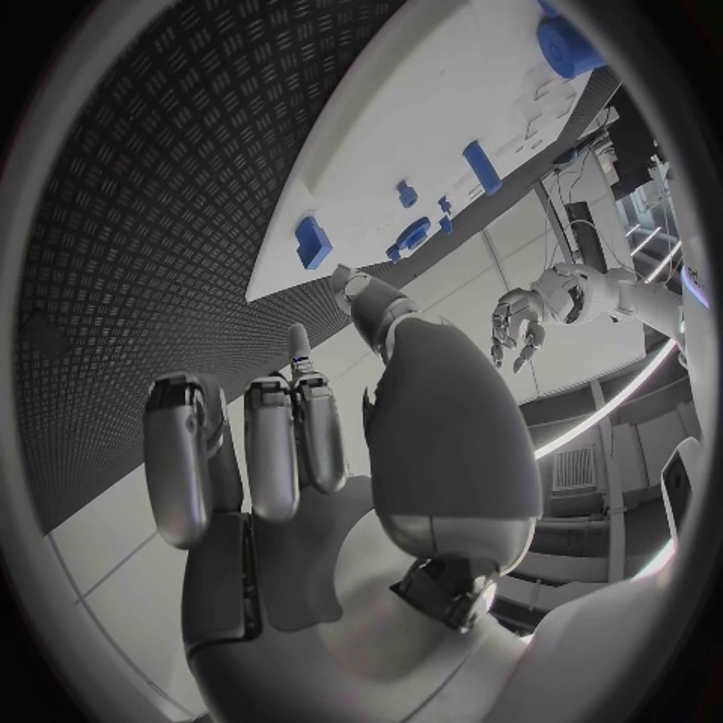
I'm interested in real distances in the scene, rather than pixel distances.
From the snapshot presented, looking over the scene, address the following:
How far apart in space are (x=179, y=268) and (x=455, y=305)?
5.860ft

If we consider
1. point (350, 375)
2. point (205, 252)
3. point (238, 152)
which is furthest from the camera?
point (350, 375)

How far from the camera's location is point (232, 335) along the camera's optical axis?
0.227 m

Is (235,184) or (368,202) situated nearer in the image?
(235,184)

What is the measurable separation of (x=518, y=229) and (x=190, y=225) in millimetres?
1672

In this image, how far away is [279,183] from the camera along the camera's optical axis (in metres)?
0.096

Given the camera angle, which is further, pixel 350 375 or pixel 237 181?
pixel 350 375

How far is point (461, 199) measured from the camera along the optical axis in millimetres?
251

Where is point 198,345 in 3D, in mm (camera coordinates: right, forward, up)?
(-170, 180, 14)

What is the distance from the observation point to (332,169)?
88mm

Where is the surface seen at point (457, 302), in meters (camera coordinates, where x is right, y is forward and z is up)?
(0.849, 1.551, 0.400)

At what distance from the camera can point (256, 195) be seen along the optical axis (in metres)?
0.093

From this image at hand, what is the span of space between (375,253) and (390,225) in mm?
69

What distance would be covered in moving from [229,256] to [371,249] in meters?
0.188

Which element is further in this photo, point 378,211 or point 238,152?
point 378,211

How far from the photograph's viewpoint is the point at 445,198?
0.219m

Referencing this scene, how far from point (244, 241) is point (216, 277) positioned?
3.3 cm

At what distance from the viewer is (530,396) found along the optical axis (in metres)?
1.301

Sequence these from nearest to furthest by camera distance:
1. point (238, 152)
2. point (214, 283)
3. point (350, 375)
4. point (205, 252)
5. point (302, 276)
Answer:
1. point (238, 152)
2. point (205, 252)
3. point (214, 283)
4. point (302, 276)
5. point (350, 375)

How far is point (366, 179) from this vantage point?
0.373 ft

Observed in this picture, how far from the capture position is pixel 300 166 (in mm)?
89

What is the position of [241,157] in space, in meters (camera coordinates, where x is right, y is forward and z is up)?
(-0.053, 0.068, 0.076)

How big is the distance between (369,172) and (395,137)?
1.01 inches
